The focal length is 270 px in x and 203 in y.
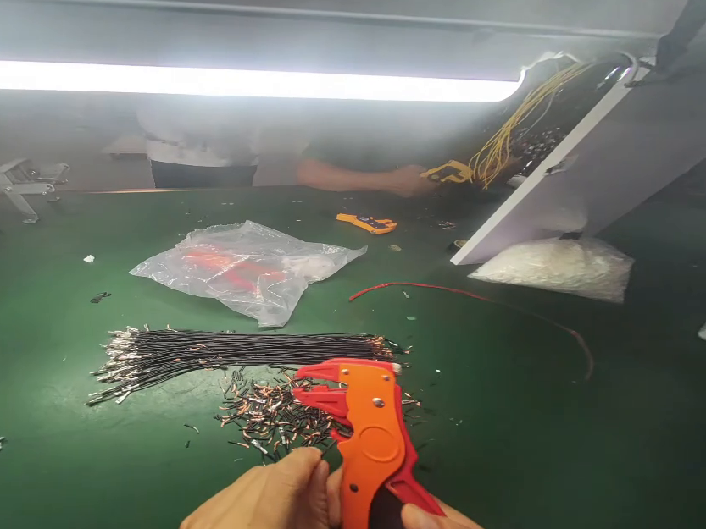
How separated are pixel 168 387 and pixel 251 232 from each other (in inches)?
15.13

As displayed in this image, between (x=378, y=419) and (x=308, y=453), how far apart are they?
52 mm

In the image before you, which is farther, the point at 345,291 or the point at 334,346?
the point at 345,291

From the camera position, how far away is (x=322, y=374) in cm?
19.0

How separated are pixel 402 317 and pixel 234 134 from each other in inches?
32.37

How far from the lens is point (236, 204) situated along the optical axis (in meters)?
0.651

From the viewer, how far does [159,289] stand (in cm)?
34.3

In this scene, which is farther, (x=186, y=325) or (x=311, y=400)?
(x=186, y=325)

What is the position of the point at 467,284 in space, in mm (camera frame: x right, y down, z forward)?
(178, 46, 529)

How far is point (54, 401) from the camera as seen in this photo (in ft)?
0.585

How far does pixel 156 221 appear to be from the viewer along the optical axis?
498 mm

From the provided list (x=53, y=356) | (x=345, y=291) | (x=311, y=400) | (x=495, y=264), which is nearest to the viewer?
(x=311, y=400)

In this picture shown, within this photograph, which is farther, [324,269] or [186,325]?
[324,269]

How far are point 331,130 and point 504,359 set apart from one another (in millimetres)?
778

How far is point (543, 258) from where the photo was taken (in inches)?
20.45

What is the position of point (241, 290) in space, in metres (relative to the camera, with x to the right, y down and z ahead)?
(-0.148, 0.048, 0.341)

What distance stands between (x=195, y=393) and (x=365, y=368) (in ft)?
0.619

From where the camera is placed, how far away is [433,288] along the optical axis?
1.635ft

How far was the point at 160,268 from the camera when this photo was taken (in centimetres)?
31.6

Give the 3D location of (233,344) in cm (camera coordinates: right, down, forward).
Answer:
(-13.8, 12.8, 29.0)

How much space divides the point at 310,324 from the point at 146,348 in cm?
20.9

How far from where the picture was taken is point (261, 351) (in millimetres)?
296

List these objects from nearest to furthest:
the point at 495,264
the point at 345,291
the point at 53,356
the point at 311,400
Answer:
the point at 311,400 → the point at 53,356 → the point at 345,291 → the point at 495,264
